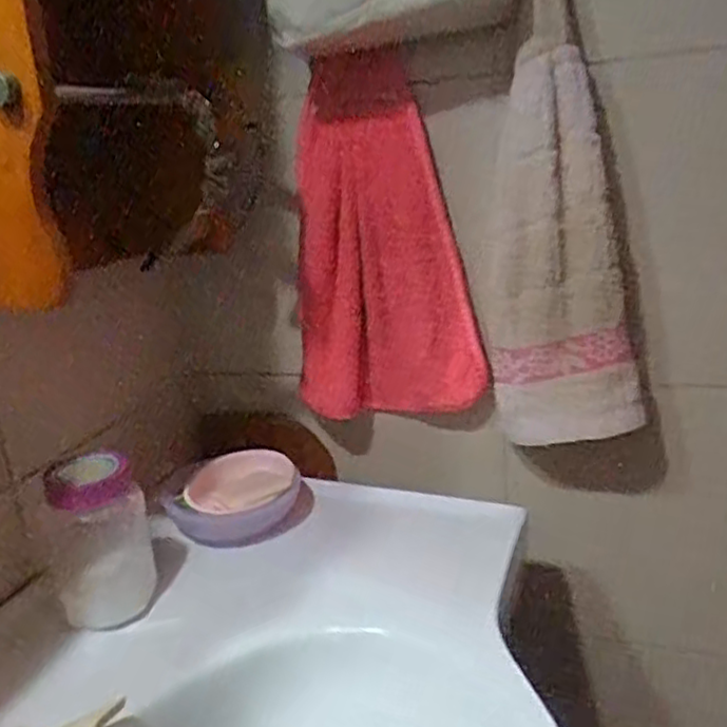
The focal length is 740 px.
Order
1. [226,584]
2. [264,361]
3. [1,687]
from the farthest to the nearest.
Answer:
[264,361]
[226,584]
[1,687]

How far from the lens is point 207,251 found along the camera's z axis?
28.57 inches

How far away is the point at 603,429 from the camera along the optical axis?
0.678 meters

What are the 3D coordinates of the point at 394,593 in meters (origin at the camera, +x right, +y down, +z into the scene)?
(0.025, 0.186, 0.600)

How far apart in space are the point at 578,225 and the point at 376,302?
7.88 inches

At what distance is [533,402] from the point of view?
2.267 feet

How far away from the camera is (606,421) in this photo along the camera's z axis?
67.4cm

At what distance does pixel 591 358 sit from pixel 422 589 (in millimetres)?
248

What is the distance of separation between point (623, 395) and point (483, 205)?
225 millimetres

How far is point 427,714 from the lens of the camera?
0.524 meters

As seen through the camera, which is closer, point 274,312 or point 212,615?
point 212,615

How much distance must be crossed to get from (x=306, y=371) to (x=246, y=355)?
0.066 meters

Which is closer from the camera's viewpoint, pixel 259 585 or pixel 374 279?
pixel 259 585

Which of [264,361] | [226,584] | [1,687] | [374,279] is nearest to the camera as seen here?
[1,687]

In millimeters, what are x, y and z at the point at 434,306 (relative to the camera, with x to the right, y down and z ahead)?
(66, -54, 695)

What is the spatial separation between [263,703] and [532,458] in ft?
1.118

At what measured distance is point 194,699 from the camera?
1.795 ft

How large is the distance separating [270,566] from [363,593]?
8.7 cm

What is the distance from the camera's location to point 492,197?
70.6 cm

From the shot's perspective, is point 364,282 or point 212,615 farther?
point 364,282

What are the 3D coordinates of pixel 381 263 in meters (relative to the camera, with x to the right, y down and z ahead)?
(0.017, -0.094, 0.693)

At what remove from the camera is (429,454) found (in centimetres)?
82.4

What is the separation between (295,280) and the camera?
730mm
